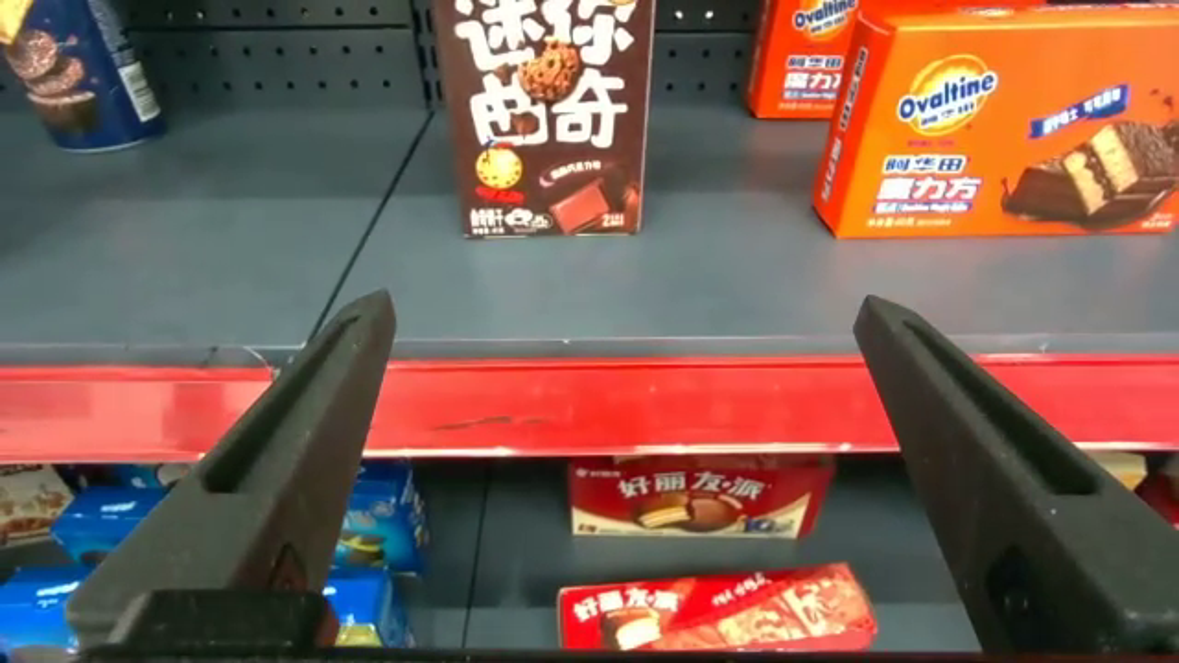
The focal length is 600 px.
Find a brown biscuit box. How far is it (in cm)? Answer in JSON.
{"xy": [546, 58], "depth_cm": 27.4}
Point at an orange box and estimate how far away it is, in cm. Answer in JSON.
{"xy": [1004, 137], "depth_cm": 28.3}
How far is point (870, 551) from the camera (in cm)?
64.0
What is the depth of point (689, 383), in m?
0.248
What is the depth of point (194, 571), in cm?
6.4
